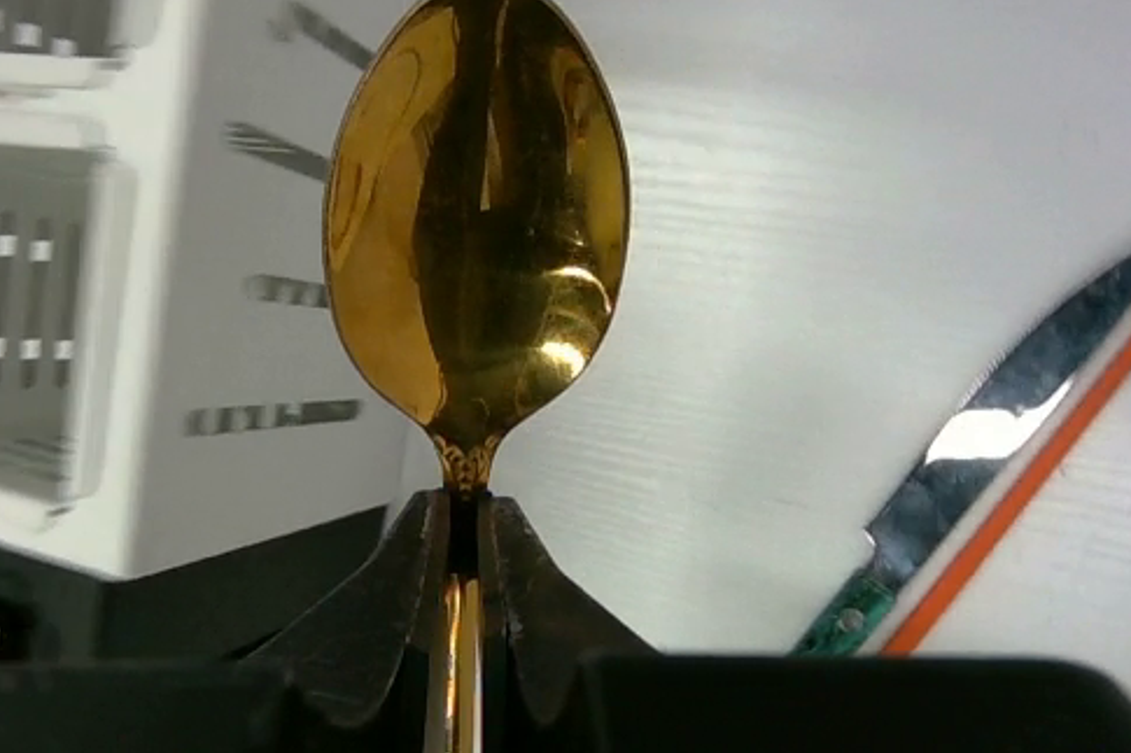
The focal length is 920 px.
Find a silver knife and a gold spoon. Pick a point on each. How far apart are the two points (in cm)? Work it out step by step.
Silver knife: pixel (1027, 383), depth: about 23.7 cm
Gold spoon: pixel (479, 192), depth: about 12.4 cm
Gap in the image plane: about 14.7 cm
Depth gap = 23.7 - 12.4 = 11.3 cm
Distance = sqrt(gap in the image plane^2 + depth gap^2) = sqrt(14.7^2 + 11.3^2) = 18.5 cm
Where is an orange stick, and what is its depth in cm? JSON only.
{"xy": [961, 569], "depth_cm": 24.3}
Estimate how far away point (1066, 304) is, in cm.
23.4
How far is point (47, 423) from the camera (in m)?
0.262
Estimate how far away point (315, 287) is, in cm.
23.1
